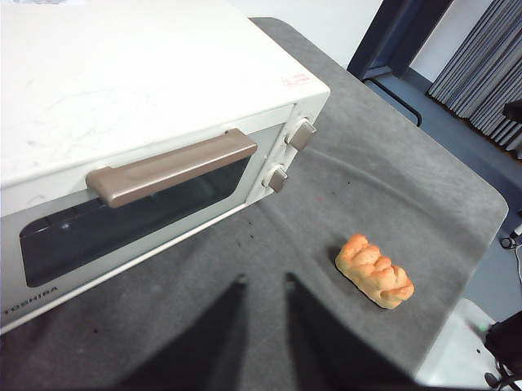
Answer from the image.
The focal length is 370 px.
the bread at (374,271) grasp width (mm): 56
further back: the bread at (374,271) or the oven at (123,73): bread
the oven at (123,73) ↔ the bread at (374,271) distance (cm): 37
